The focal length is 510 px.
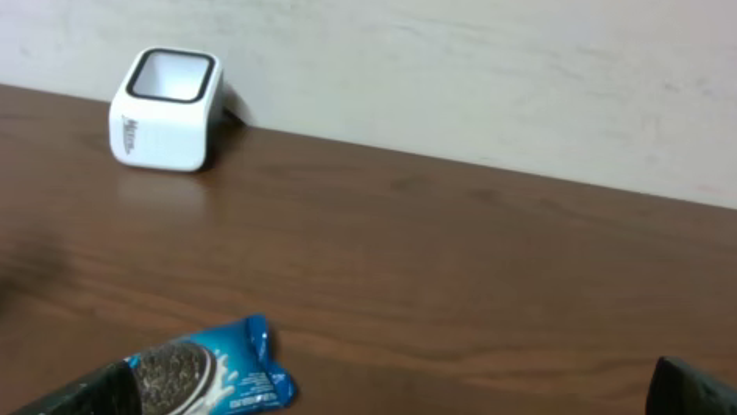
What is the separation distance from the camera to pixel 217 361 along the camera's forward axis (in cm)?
26.3

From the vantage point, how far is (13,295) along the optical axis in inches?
12.97

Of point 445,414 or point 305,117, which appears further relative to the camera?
point 305,117

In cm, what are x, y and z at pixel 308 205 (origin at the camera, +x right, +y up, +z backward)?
(-5.6, 0.2, -47.6)

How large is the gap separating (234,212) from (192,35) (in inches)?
9.75

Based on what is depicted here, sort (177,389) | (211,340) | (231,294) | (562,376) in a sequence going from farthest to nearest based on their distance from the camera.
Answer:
(231,294) → (562,376) → (211,340) → (177,389)

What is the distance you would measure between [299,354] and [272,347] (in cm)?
1.8

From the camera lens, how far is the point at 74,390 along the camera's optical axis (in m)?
0.08

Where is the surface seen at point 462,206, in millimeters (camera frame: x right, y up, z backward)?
(97, 1, -514)

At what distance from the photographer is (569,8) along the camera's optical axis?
1.720 ft

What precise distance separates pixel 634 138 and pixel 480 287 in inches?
12.67

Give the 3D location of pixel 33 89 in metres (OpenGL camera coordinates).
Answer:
(-0.402, 0.141, -0.622)

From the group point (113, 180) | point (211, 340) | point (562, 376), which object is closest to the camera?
point (211, 340)

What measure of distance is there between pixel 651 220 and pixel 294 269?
1.314 ft

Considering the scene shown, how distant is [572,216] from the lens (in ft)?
1.74

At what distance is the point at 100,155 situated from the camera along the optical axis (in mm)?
507

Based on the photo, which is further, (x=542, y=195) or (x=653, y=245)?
(x=542, y=195)

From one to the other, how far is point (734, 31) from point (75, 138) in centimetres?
69.3

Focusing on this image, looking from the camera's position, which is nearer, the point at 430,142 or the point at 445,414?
the point at 445,414

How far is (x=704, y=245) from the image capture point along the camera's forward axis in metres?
0.51

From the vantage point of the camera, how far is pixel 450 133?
23.60 inches

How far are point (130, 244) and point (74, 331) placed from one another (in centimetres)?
9.3

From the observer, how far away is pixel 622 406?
1.018 feet
